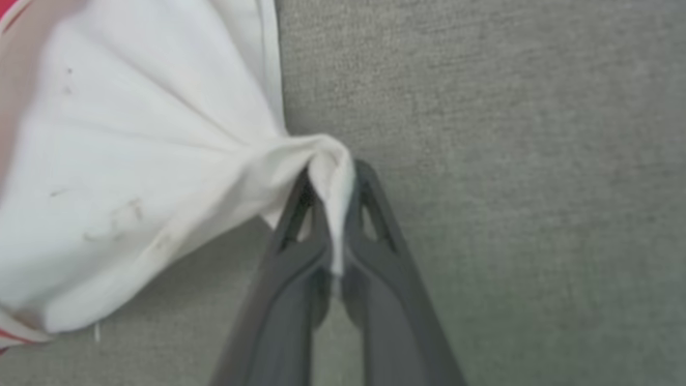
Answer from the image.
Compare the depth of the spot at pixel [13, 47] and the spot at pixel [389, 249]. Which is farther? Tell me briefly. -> The spot at pixel [13, 47] is further away.
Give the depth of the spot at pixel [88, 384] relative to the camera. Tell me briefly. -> Depth: 15.6 cm.
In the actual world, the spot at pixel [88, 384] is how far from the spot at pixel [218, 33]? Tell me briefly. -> They're about 11.3 cm apart.
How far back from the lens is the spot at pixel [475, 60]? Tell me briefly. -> 13.6 cm or so.
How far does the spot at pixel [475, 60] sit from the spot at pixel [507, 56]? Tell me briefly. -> About 0.8 cm, straight-line.
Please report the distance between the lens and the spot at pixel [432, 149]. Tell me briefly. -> 13.4 cm or so.
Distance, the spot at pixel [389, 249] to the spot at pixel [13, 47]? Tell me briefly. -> Roughly 14.2 cm in a straight line.
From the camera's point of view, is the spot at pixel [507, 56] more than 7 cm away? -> Yes
